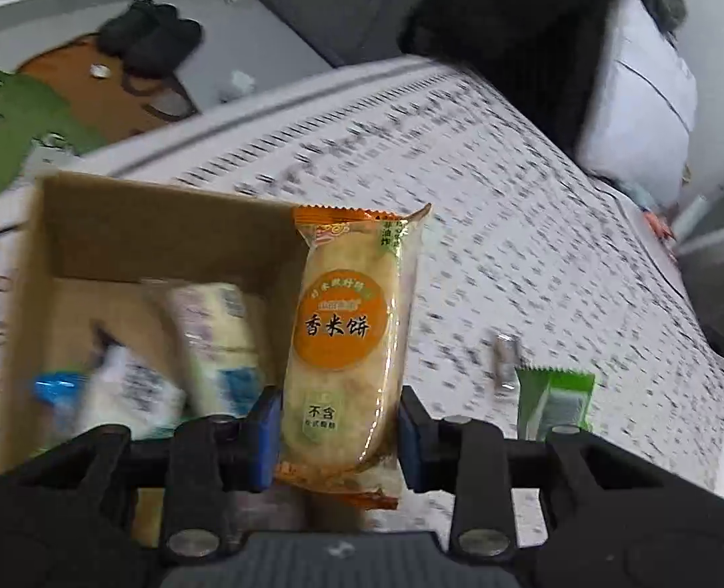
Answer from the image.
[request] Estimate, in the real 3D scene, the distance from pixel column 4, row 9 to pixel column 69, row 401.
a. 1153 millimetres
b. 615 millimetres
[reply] a. 1153 millimetres
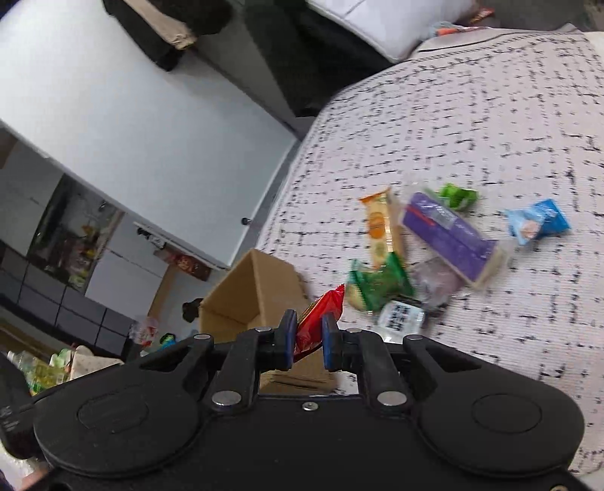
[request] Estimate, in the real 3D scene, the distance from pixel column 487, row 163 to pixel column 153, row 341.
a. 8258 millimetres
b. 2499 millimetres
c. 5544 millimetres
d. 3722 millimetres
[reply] b. 2499 millimetres
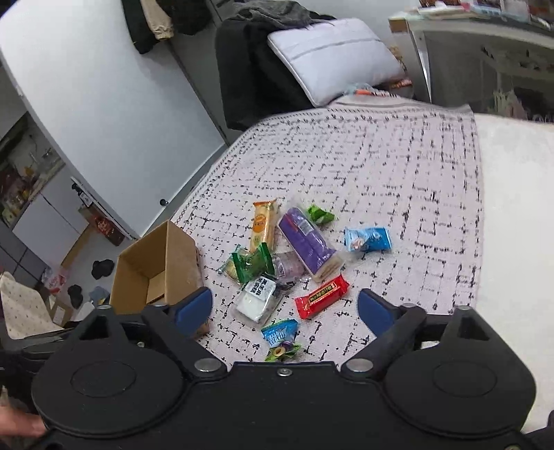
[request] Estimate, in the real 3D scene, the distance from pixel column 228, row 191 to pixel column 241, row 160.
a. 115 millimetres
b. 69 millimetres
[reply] a. 115 millimetres
